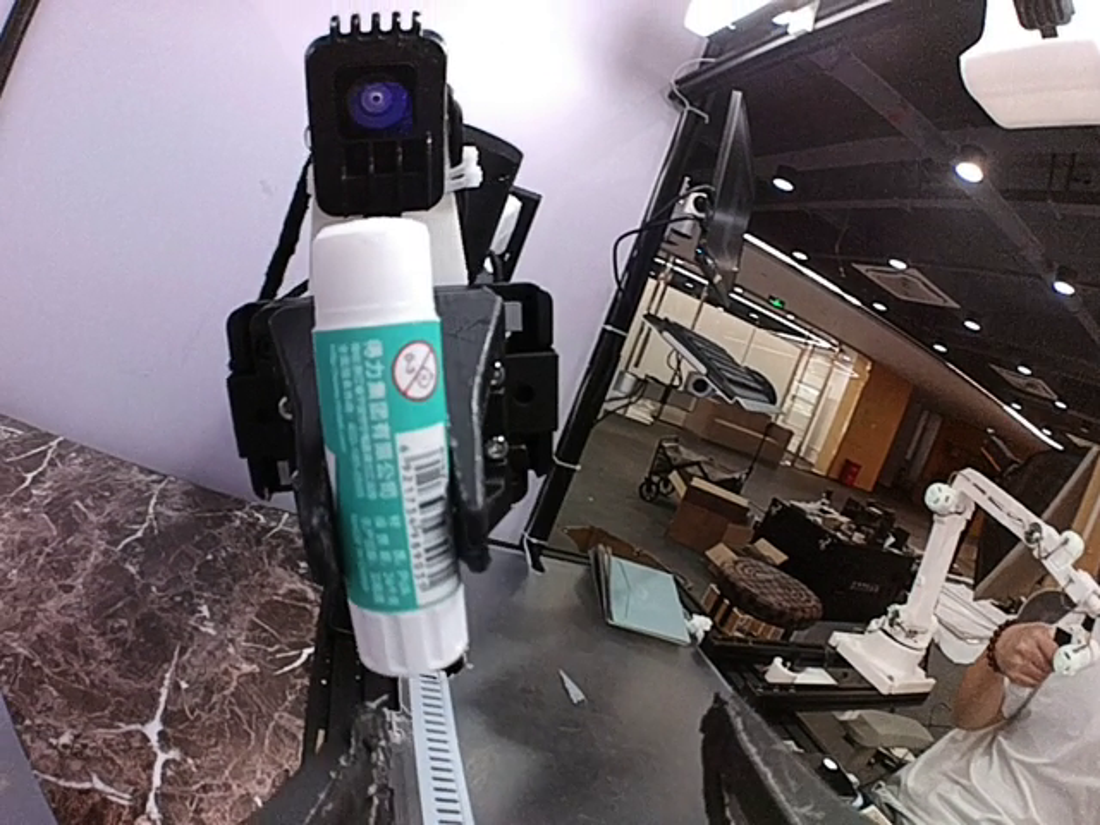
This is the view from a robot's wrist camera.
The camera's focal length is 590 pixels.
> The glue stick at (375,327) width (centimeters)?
2.1
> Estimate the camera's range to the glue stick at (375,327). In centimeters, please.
9.2
